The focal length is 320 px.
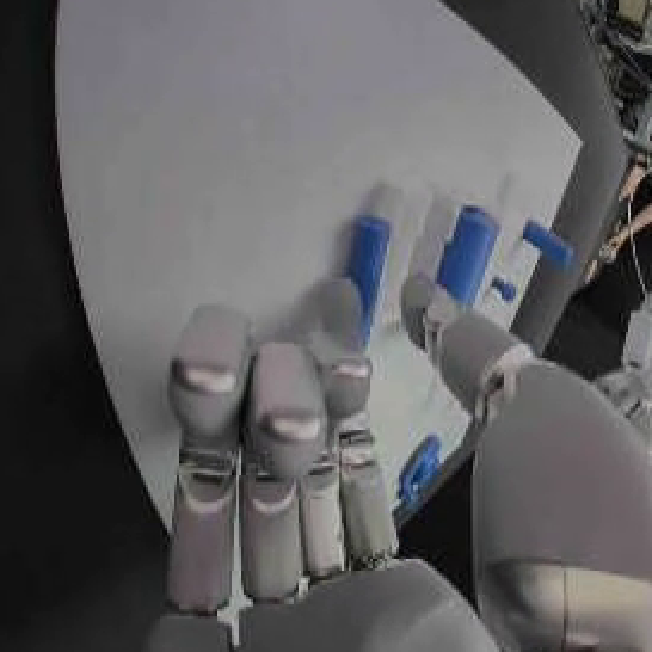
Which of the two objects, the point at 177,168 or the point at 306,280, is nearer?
the point at 177,168

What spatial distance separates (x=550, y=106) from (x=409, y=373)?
0.639ft

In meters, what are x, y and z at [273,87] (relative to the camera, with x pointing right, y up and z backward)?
(-0.018, 0.057, -0.089)

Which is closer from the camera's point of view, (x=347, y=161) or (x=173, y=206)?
(x=173, y=206)

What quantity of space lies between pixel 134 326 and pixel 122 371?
0.014 metres

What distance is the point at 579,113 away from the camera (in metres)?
0.216

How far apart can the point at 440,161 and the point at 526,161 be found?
0.100m

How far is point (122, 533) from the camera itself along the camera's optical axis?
0.420 ft

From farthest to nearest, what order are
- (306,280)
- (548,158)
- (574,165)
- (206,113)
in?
(574,165) > (548,158) > (306,280) > (206,113)

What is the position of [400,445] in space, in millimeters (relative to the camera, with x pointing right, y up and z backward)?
(66, -87, -278)

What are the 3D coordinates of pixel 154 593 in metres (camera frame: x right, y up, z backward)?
(-0.113, -0.124, -0.158)

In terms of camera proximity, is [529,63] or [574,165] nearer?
[529,63]

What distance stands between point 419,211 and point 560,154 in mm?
188

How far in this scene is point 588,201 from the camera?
359mm

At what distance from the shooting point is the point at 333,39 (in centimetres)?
9.0

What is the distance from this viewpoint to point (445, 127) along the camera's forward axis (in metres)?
0.134

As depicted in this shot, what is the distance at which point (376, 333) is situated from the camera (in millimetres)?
174

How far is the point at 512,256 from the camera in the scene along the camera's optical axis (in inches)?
9.53

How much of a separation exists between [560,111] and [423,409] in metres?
0.241

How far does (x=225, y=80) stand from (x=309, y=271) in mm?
66

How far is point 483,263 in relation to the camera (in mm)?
151

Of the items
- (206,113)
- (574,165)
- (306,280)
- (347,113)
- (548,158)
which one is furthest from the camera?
(574,165)

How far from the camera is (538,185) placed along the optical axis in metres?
0.217
